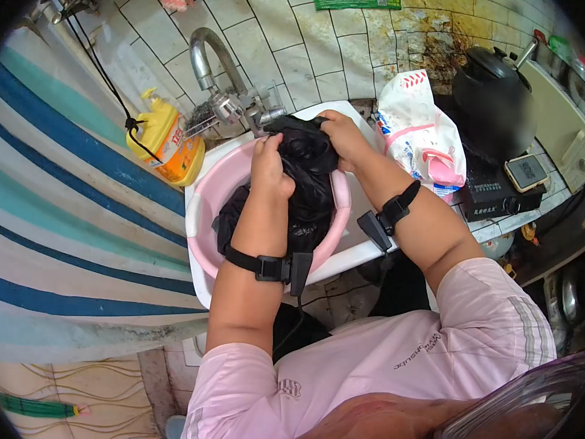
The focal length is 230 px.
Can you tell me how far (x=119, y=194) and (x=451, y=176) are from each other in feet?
2.089

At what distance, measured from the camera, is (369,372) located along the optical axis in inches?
8.29

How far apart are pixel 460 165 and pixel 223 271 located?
0.465 m

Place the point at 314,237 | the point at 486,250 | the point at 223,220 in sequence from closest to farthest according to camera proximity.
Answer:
1. the point at 314,237
2. the point at 223,220
3. the point at 486,250

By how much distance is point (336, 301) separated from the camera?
1129 millimetres

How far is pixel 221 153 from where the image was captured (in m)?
0.558

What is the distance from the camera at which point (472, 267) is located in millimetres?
223

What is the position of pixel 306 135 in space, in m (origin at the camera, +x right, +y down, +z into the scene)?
(0.023, -0.141, 0.357)

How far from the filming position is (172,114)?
16.62 inches

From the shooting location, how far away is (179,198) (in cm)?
52.1

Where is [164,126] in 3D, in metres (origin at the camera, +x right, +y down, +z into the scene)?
(-0.280, -0.206, 0.407)

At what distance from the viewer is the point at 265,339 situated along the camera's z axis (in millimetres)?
312

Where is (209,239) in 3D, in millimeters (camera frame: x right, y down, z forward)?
(-187, 44, 480)

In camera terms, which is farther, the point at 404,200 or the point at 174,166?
the point at 174,166

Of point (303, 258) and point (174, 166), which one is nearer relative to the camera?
point (303, 258)

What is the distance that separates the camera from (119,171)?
0.342 meters

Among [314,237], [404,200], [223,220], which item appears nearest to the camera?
[404,200]

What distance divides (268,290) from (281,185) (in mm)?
160

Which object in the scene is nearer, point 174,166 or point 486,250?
point 174,166

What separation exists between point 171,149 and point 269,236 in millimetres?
323

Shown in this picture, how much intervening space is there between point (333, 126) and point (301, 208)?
16.1 cm

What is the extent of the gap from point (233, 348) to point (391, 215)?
30.0cm

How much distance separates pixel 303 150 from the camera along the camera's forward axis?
0.382 metres
